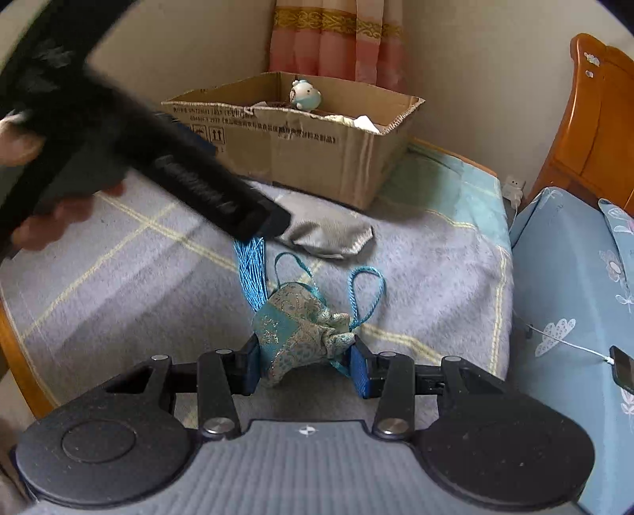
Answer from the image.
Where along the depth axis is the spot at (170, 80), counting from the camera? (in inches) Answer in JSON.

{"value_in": 17.0}

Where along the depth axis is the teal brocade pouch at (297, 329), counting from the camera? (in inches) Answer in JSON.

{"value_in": 4.8}

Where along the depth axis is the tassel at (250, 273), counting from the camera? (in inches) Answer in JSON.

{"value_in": 7.8}

